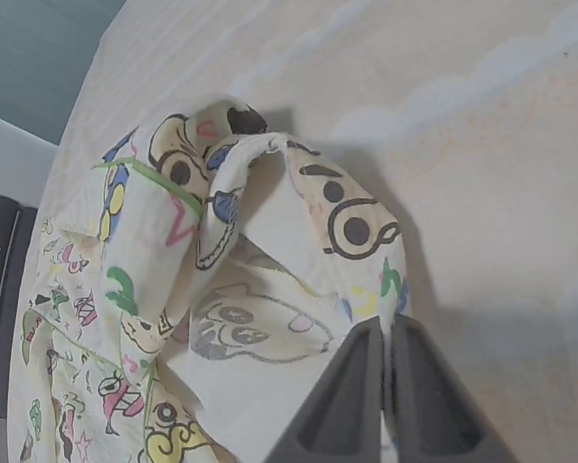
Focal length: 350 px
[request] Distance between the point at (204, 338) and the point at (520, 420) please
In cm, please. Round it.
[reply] My estimate is 10 centimetres.
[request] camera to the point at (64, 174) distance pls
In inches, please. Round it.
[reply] Roughly 24 inches from the viewpoint.
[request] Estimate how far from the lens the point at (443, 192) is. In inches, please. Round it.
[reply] 4 inches, roughly.
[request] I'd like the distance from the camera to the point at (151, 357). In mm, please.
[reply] 143 millimetres or so.
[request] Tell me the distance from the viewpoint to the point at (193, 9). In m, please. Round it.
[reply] About 0.36 metres.
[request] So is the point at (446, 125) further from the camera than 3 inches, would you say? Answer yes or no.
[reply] Yes.
